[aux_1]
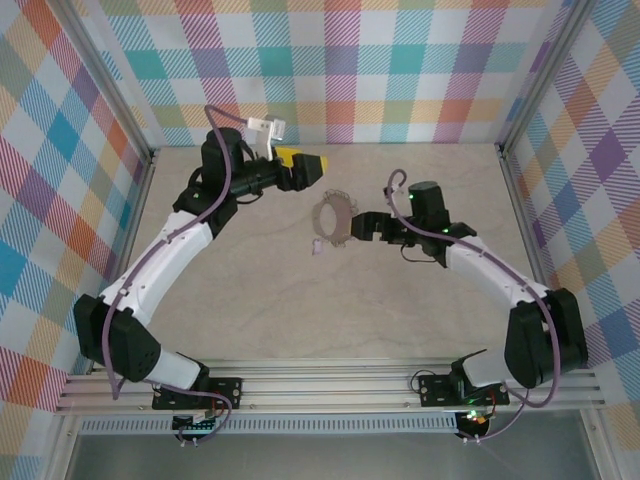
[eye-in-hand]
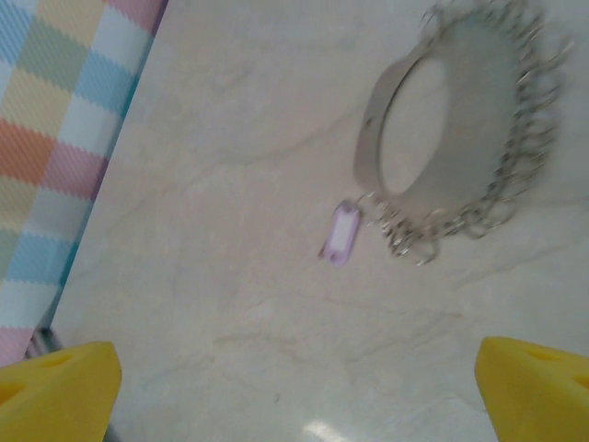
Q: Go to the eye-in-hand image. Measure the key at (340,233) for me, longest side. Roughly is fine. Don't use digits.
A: five centimetres
